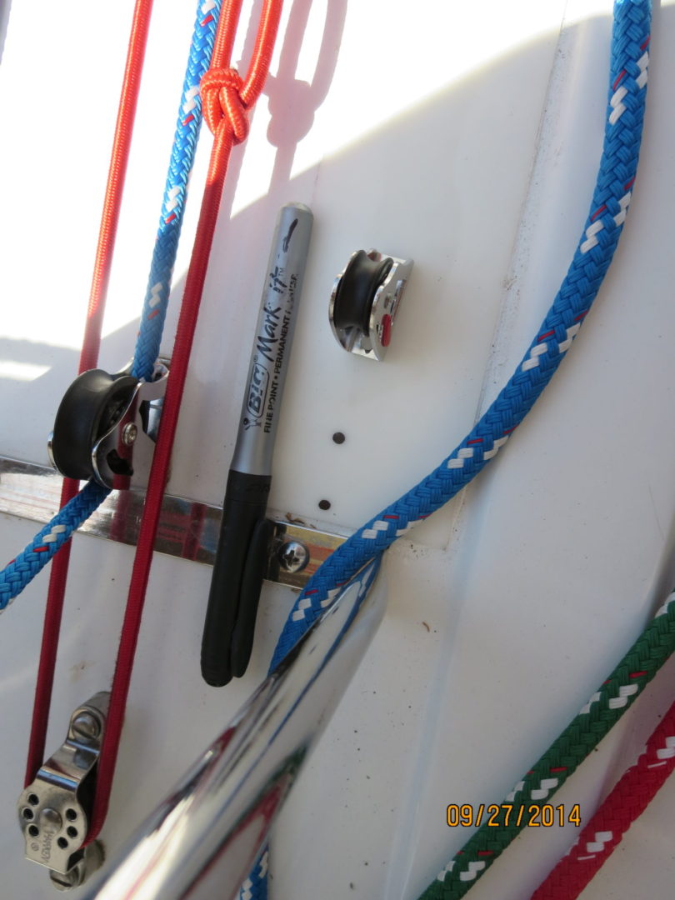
1. How far are the permanent marker located at (256,459) and the orange rope knot located at (224,102) from each other? Use a full sentence.
Measured in 3D, the distance from the permanent marker located at (256,459) to the orange rope knot located at (224,102) is 9.8 cm.
2. How far are the sail rigging hardware located at (66,797) and the black marker grip located at (232,573) from each other? Use a full sentence.
Measured in 3D, the distance from the sail rigging hardware located at (66,797) to the black marker grip located at (232,573) is 8.3 cm.
3. How far are the spot at pixel (47,701) and the black pulley sheave located at (87,418) from each other? Use a full sentence.
Measured in 3D, the distance from the spot at pixel (47,701) to the black pulley sheave located at (87,418) is 9.4 cm.
4. How far are the spot at pixel (598,654) and the spot at pixel (591,437) from each other? Use a full sentence.
Measured in 3D, the distance from the spot at pixel (598,654) to the spot at pixel (591,437) is 6.0 cm.
5. Less than 40 cm from the camera: is that where the sail rigging hardware located at (66,797) is? (yes/no)
Yes
6. So is the black marker grip located at (232,573) further from the camera than 17 cm, would you say? (yes/no)
Yes
